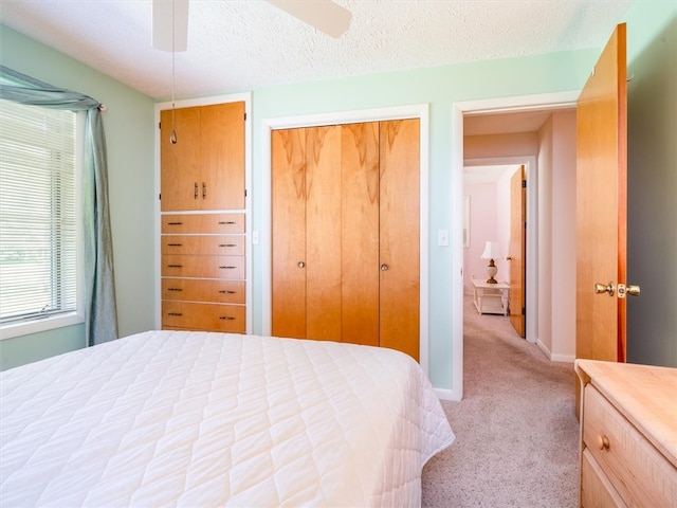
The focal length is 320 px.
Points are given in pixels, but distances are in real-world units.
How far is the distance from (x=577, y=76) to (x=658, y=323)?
166 cm

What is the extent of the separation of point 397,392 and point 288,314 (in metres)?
1.71

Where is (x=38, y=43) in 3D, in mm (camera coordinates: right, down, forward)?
(-1952, -1366, 2082)

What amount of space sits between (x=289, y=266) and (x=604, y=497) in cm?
223

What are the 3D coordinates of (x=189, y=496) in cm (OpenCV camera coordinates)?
(-29, 47, 61)

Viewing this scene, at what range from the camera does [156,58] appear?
7.47ft

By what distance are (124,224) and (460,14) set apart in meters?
2.85

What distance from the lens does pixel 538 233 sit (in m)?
3.57

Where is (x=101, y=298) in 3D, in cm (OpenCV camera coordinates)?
(-177, 34, 239)

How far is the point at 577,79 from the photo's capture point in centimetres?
216

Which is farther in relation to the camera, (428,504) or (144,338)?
(144,338)

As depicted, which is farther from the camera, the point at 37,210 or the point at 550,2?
the point at 37,210

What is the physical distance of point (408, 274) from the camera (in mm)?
2457

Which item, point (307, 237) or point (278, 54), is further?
point (307, 237)

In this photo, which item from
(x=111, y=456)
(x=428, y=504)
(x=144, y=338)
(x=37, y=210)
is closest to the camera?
(x=111, y=456)

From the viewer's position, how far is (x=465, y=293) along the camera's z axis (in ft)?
22.2

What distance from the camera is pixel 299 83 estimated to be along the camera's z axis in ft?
8.63

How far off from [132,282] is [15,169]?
1.11 m

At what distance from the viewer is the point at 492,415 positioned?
6.93ft

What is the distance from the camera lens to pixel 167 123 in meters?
2.92

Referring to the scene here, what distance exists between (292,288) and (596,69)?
2.41 meters

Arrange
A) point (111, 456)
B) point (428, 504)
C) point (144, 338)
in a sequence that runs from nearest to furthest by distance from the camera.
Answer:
point (111, 456)
point (428, 504)
point (144, 338)

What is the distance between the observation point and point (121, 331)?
266 centimetres
